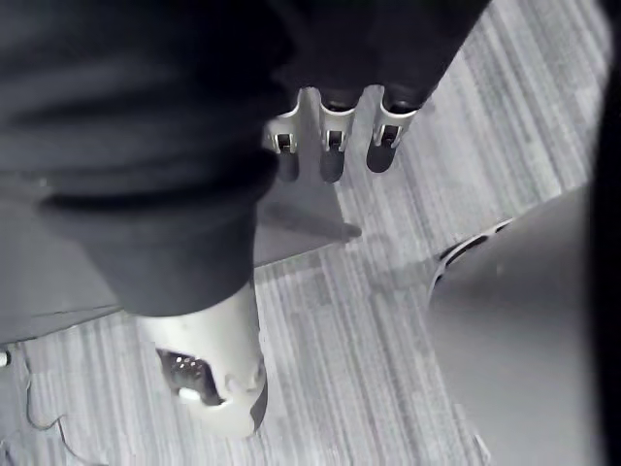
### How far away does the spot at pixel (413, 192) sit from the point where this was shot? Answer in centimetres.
64.2 cm

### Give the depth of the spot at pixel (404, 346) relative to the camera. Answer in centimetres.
61.8 cm

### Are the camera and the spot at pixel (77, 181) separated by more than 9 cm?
No

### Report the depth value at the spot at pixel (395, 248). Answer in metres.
0.647 m

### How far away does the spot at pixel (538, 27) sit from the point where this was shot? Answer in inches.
22.4 in

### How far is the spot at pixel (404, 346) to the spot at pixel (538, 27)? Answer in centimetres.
69.5 cm

